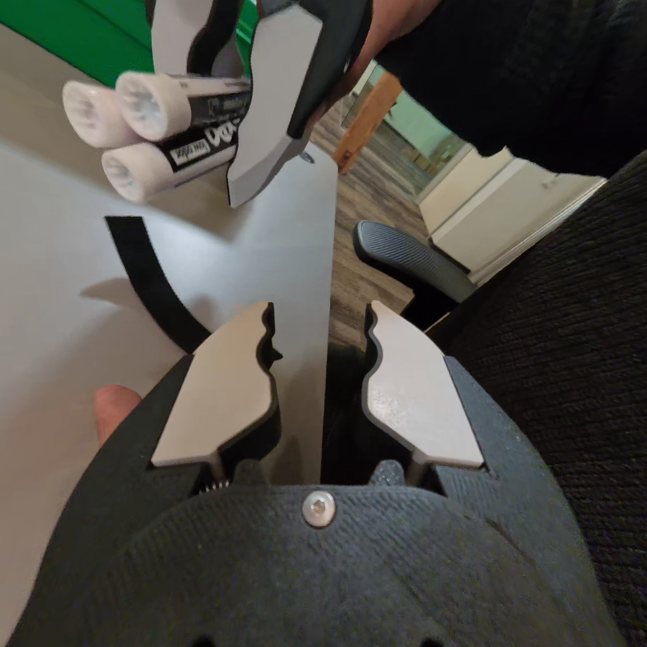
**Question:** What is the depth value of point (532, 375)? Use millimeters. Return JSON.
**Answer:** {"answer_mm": 168}

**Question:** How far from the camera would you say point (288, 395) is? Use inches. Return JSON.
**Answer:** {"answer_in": 7.3}

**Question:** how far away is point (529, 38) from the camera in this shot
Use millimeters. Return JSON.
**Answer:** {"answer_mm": 183}

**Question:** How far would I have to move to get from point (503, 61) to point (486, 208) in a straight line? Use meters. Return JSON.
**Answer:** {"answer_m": 2.976}

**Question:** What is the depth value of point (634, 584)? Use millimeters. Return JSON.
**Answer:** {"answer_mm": 112}

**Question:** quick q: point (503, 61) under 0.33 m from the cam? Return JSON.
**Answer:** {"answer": true}

